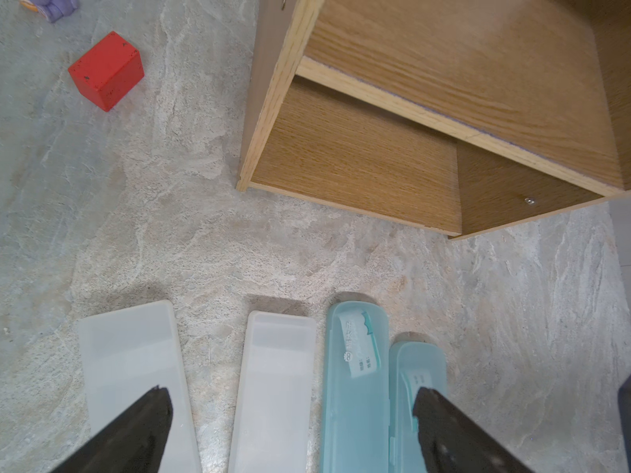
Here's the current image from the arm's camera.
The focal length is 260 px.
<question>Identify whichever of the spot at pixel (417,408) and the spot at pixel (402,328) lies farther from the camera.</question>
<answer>the spot at pixel (402,328)</answer>
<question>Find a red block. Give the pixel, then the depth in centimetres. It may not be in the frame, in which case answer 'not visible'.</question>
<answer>(105,69), 22.8 cm</answer>
